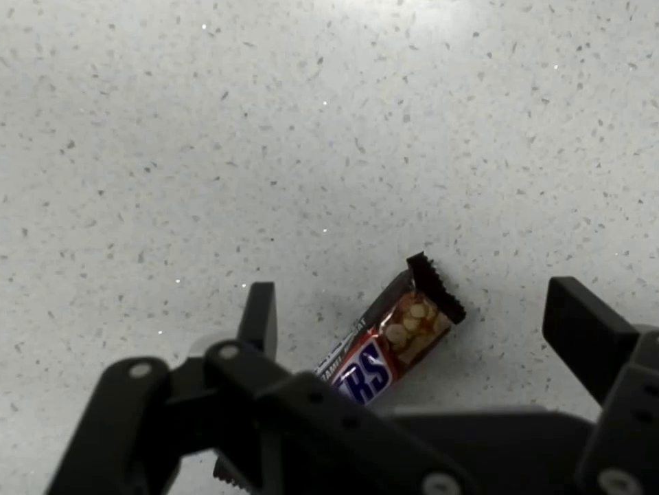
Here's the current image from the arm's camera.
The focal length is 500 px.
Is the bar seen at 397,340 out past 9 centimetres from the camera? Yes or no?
Yes.
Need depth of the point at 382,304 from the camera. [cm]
~20.8 centimetres.
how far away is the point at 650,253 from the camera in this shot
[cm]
~22.6 centimetres.
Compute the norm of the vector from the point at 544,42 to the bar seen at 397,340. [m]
~0.133 metres.
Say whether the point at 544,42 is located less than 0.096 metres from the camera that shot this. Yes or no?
No.
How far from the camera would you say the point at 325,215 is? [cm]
~21.2 centimetres.
